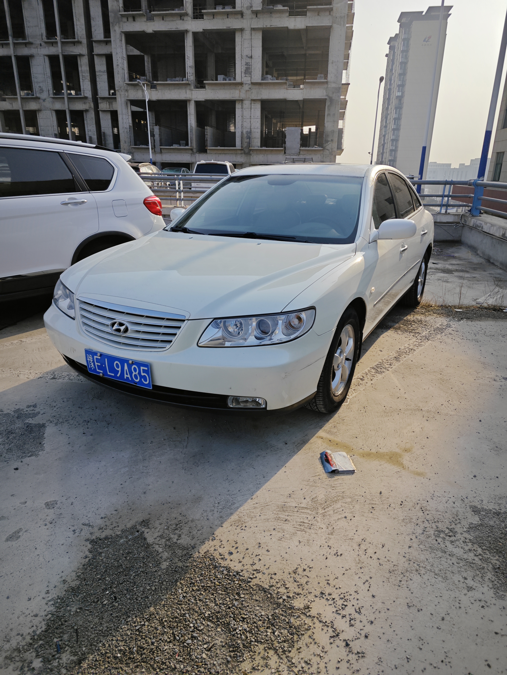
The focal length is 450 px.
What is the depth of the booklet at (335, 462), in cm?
231.9
